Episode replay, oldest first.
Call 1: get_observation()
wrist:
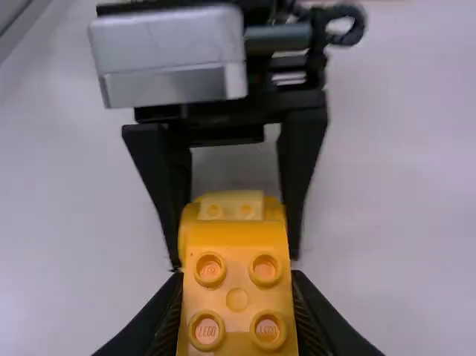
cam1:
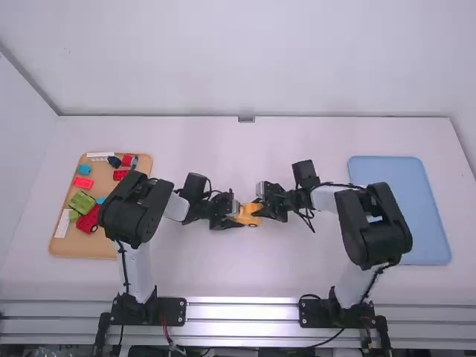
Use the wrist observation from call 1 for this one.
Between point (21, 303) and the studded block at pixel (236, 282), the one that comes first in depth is the studded block at pixel (236, 282).
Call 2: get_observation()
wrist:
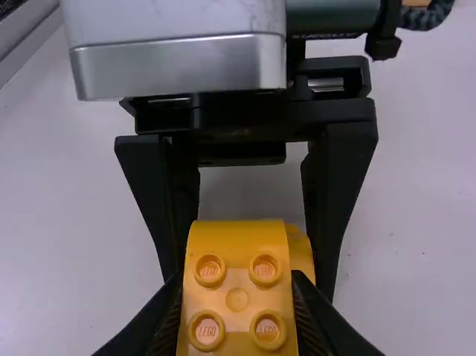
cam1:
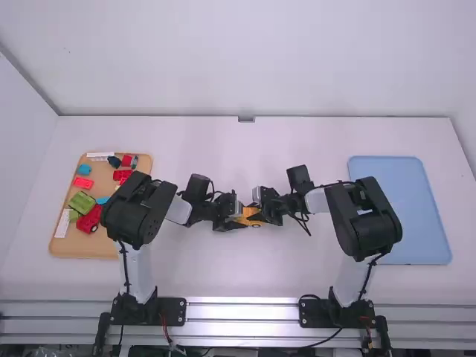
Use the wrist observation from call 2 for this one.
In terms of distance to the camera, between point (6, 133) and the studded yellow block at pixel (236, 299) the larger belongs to point (6, 133).
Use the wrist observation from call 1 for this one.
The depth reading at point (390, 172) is 20.6 cm.
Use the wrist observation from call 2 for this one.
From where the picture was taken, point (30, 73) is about 29.6 cm away.
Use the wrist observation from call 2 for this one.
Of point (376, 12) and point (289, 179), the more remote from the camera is point (289, 179).
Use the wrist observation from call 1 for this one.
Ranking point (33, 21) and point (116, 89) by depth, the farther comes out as point (33, 21).
